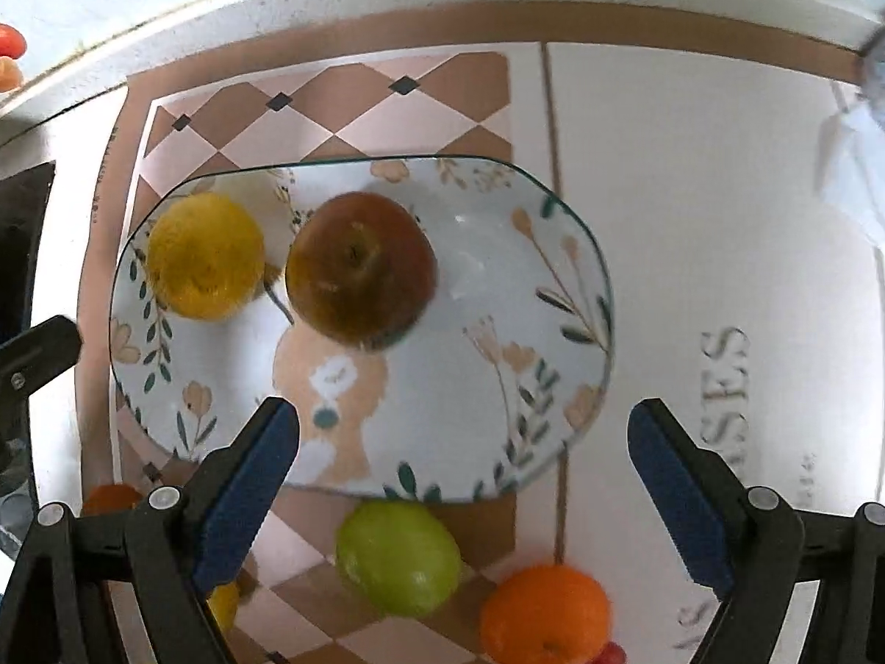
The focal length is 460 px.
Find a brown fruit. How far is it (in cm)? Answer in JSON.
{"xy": [360, 268], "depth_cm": 17.0}
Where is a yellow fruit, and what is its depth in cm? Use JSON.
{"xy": [205, 252], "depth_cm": 17.8}
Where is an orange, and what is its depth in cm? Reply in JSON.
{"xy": [547, 620], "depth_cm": 15.4}
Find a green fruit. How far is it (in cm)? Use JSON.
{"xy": [397, 551], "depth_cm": 16.3}
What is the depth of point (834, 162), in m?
0.212
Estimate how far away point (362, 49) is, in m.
0.262
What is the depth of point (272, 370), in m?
0.223
